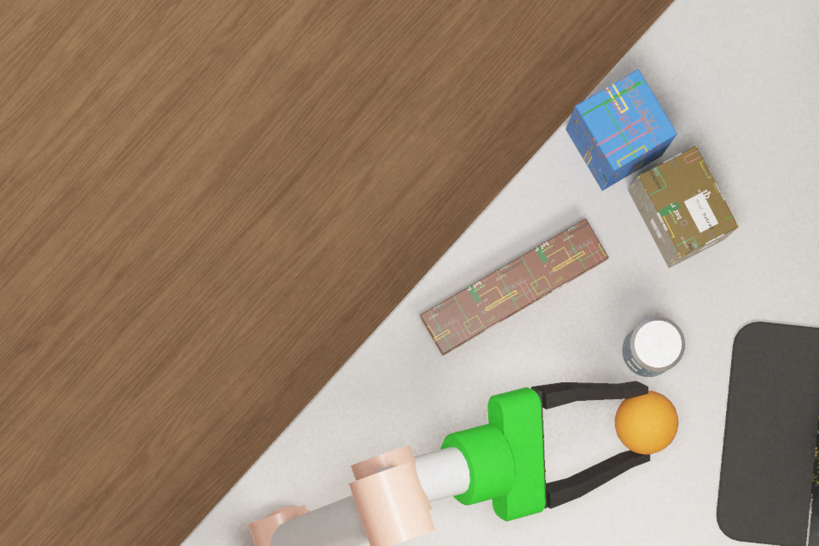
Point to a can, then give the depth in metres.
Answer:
[653, 346], 3.338 metres

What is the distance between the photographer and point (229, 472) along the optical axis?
418.8 cm

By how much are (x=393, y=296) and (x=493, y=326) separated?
0.74 metres

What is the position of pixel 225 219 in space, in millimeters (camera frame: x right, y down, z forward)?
(-223, -65, 4210)

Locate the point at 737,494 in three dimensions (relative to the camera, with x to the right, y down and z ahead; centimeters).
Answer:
(32.6, 22.0, 345.2)

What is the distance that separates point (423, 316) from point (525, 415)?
0.28 metres

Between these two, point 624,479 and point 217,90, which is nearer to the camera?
point 624,479

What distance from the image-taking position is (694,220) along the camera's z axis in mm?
3327

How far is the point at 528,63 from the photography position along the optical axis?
4224mm

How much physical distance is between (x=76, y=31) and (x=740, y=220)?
1.07 metres

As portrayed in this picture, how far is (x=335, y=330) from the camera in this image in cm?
420.0

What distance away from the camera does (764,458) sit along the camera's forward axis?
11.334ft

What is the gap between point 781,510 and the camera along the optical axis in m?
3.45

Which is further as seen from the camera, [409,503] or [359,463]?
[359,463]

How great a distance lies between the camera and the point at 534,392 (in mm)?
3196

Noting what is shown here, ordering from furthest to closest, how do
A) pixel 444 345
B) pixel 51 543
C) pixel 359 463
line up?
pixel 51 543
pixel 444 345
pixel 359 463

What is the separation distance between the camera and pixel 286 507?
11.251ft

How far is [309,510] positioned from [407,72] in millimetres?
922
